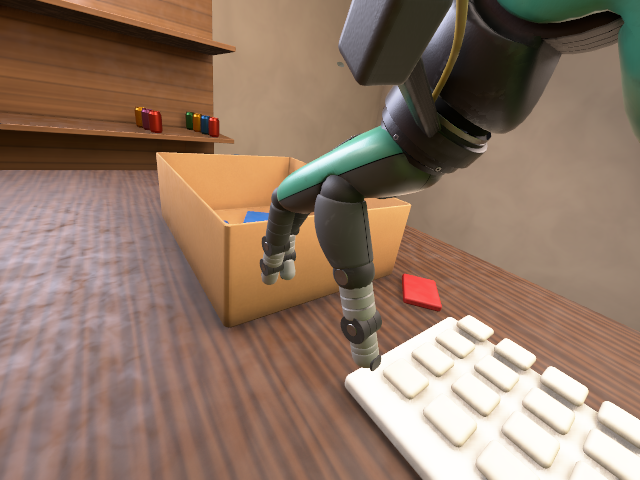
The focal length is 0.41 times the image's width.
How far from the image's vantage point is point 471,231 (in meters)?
2.83

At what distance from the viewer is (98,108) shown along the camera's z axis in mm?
1549

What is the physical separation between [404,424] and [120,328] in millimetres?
461

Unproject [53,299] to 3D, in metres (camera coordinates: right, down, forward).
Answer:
(-0.479, 0.107, 0.504)

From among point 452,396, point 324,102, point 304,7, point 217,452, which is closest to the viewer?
point 217,452

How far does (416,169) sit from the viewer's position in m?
0.17

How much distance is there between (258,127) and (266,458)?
2.80 metres

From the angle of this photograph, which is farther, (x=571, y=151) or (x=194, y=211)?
(x=571, y=151)

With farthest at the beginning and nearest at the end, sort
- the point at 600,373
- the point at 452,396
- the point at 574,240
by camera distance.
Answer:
the point at 574,240
the point at 600,373
the point at 452,396

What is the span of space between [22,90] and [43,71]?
5.30 inches

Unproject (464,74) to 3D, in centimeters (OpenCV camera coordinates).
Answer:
(6.1, -7.0, 11.9)

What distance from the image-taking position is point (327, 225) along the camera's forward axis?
18.6 centimetres

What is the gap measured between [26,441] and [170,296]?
0.27 meters

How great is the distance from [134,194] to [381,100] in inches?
127.26

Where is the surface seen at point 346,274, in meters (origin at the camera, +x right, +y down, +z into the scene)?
(0.018, 0.024, 0.195)

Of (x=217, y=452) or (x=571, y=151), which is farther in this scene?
(x=571, y=151)

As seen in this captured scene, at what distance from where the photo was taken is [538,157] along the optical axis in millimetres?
2315

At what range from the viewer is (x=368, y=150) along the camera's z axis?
0.551 feet

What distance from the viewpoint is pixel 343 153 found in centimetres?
18.1

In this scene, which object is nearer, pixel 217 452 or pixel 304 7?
pixel 217 452

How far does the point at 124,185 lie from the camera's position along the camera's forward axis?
1.12 metres

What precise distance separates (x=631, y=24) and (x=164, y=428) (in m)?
0.48

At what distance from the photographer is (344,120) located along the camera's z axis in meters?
3.29
